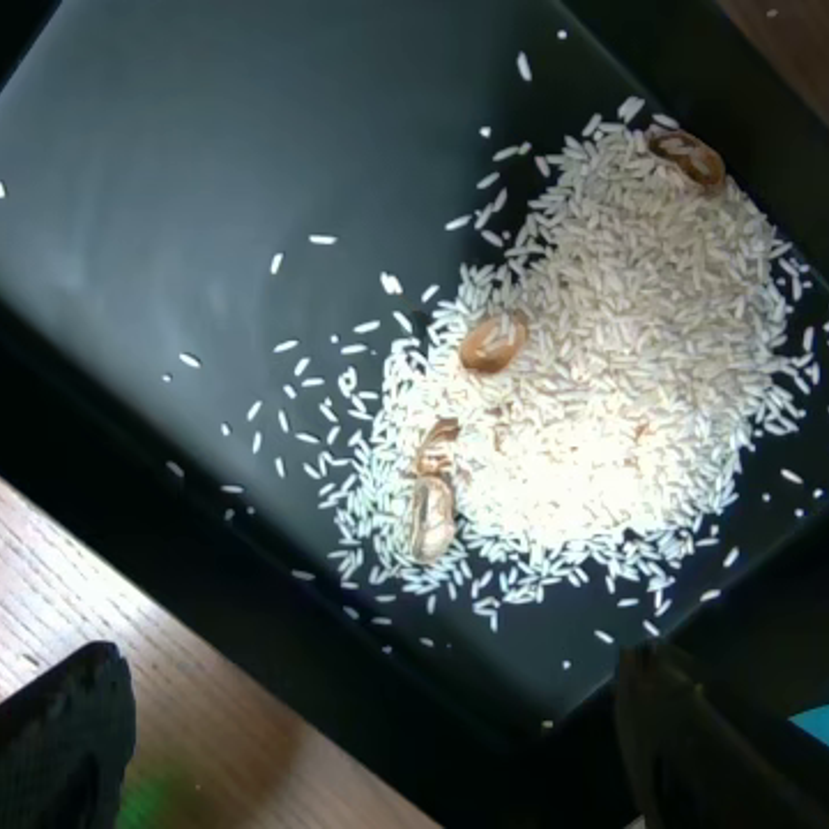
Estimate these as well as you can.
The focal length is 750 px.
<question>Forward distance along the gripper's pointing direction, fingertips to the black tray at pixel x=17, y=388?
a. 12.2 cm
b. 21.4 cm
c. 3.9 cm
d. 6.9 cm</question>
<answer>a</answer>
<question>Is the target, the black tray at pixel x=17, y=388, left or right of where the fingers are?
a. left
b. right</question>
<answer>a</answer>
